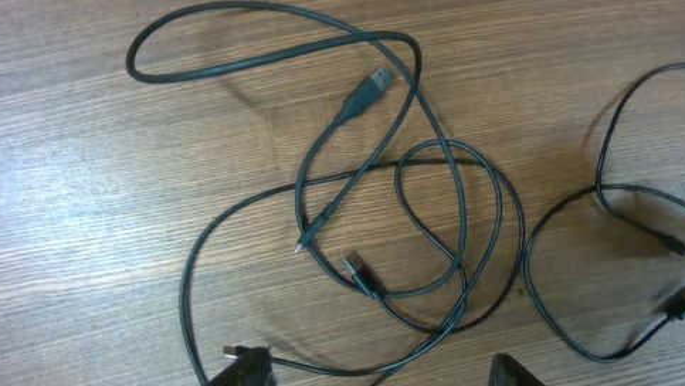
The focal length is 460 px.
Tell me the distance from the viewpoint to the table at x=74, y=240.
Estimated at 310 millimetres.
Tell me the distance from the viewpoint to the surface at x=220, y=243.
Estimated at 312 millimetres.
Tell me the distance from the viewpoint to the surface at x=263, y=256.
Estimated at 312 millimetres.
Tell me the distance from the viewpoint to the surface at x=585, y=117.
Estimated at 323 millimetres.
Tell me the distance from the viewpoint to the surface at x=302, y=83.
Estimated at 320 millimetres.
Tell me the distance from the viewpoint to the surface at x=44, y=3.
Estimated at 320 millimetres.
